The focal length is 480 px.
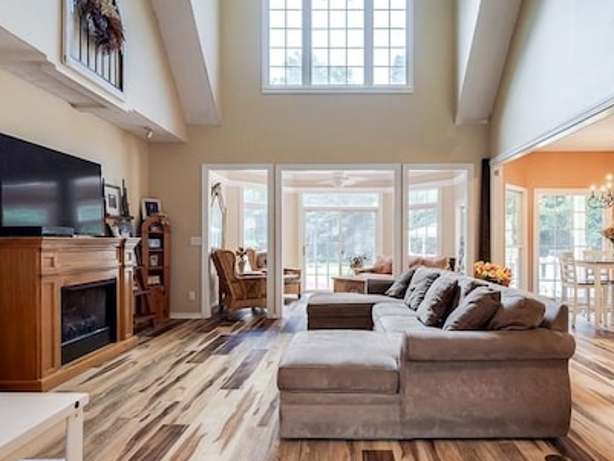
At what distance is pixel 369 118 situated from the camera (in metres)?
6.83

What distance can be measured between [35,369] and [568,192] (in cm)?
764

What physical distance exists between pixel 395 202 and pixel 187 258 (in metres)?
3.07

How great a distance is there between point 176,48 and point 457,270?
5114mm

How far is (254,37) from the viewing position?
6.91 meters

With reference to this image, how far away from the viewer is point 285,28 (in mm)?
7043

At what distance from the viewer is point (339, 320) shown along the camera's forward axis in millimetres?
4908

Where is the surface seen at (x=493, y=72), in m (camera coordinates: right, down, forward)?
(2.42, -2.03, 6.14)

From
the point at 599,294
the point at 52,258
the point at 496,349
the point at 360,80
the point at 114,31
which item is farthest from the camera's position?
the point at 360,80

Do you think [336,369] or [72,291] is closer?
[336,369]

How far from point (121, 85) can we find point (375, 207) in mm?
6364

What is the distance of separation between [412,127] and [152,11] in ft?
11.8

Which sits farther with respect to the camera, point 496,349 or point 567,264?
point 567,264

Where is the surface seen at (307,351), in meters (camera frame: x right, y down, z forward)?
(0.01, 0.74, 2.91)

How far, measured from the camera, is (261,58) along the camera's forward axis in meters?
6.89

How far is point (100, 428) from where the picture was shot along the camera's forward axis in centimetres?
296

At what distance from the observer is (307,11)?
701cm

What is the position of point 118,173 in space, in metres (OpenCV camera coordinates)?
(-2.28, -0.68, 6.08)

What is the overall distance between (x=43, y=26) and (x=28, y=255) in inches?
67.0

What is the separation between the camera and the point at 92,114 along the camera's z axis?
5351mm

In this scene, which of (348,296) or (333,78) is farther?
(333,78)

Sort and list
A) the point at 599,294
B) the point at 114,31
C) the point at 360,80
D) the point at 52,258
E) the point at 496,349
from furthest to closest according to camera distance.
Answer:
the point at 360,80, the point at 599,294, the point at 114,31, the point at 52,258, the point at 496,349

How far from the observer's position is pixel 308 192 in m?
10.4
